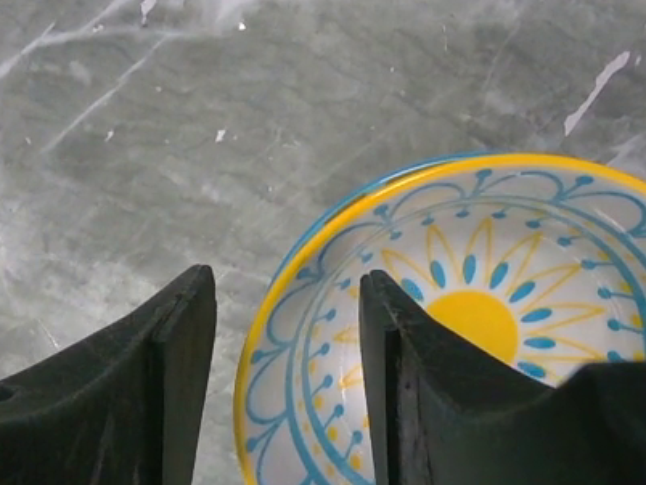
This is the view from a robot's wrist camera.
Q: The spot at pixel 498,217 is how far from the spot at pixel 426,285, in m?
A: 0.029 m.
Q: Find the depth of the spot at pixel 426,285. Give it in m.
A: 0.185 m.
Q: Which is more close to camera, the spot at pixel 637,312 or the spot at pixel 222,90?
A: The spot at pixel 637,312.
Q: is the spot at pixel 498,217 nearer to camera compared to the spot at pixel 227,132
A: Yes.
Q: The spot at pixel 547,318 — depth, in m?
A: 0.186 m.
